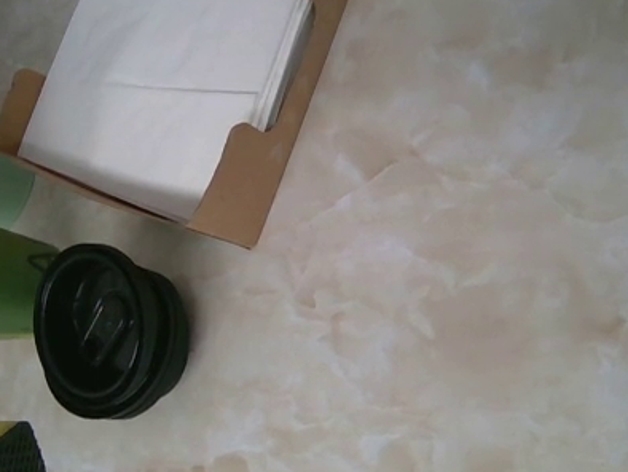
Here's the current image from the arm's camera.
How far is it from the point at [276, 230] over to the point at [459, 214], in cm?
11.0
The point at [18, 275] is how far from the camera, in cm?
39.4
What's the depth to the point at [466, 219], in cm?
30.6
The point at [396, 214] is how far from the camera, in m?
0.327
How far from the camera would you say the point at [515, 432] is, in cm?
27.5
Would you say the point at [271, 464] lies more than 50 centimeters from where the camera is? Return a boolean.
false
